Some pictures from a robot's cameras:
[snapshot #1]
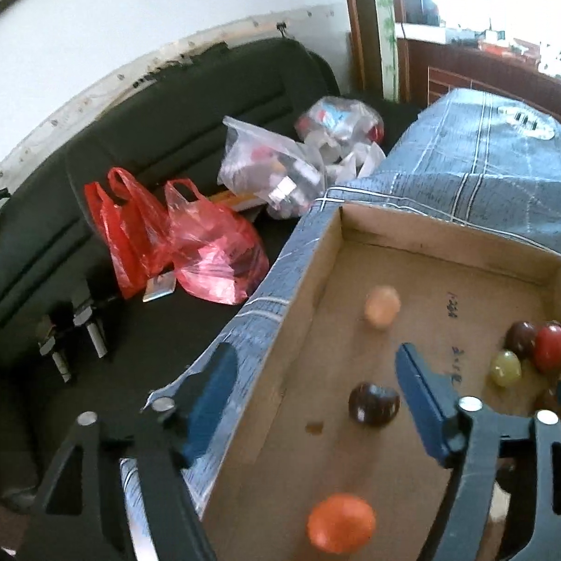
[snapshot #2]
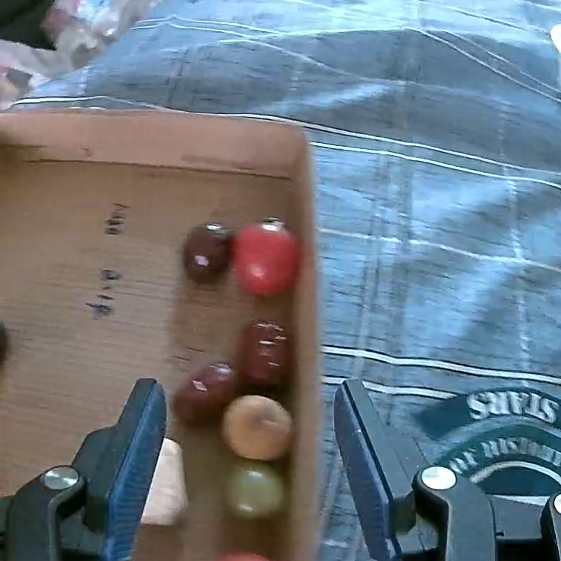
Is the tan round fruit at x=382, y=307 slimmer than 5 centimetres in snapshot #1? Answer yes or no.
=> Yes
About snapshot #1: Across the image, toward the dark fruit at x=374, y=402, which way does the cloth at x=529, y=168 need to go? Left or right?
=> Left
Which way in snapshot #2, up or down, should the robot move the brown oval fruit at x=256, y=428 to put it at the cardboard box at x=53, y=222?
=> Up
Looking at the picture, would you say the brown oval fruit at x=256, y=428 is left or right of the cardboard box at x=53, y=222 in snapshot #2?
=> Right
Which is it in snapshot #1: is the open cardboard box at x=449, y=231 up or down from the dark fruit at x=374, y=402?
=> Up
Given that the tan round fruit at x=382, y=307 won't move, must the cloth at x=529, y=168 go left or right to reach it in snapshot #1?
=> Left
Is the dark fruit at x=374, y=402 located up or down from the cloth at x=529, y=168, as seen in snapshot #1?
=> Down
